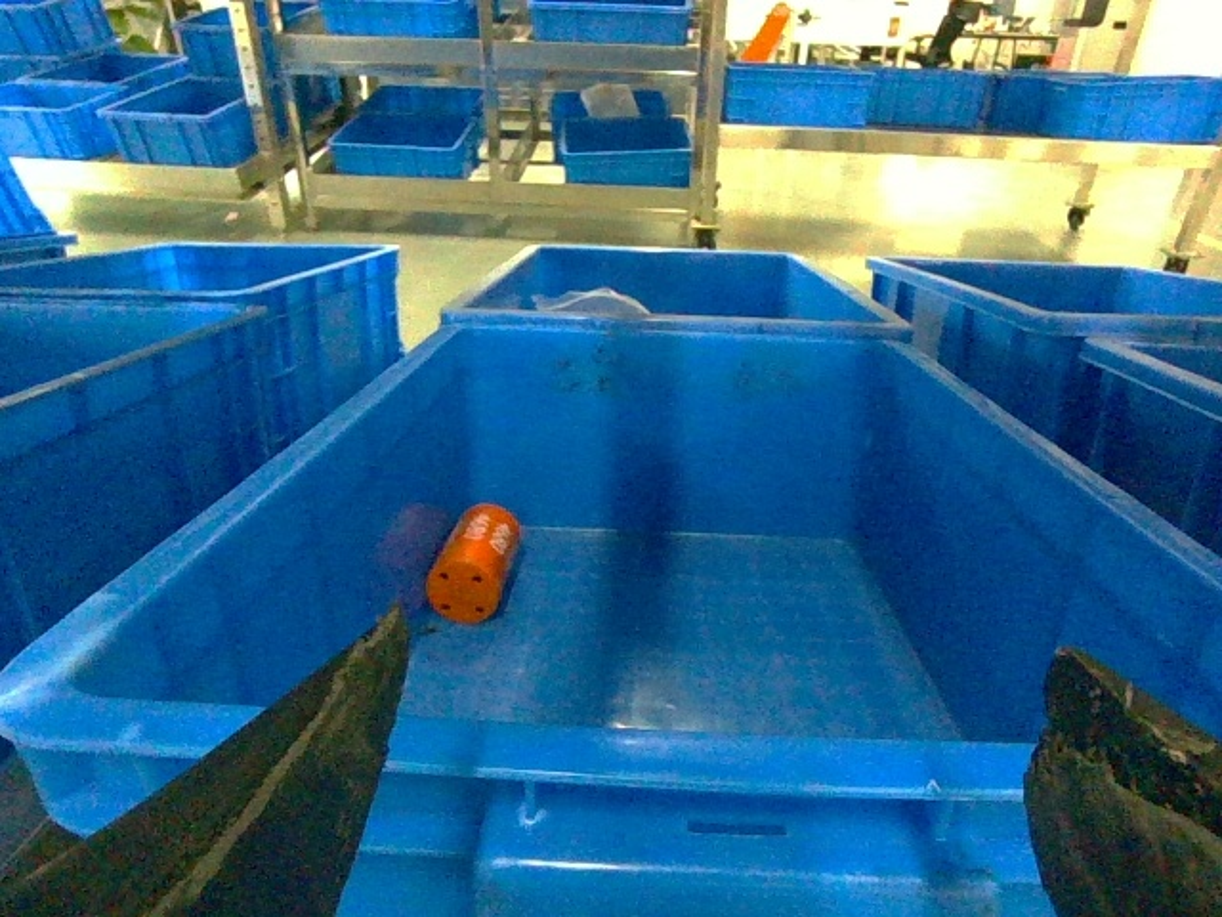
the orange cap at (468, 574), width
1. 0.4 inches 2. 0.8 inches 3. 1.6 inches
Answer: 3. 1.6 inches
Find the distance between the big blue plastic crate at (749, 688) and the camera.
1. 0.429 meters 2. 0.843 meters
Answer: 1. 0.429 meters
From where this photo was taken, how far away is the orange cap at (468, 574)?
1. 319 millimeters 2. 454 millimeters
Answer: 2. 454 millimeters
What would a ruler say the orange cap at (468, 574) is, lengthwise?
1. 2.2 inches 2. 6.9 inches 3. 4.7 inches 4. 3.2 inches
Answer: 4. 3.2 inches
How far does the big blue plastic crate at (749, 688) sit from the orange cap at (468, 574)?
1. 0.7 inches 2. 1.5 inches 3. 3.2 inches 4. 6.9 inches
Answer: 4. 6.9 inches
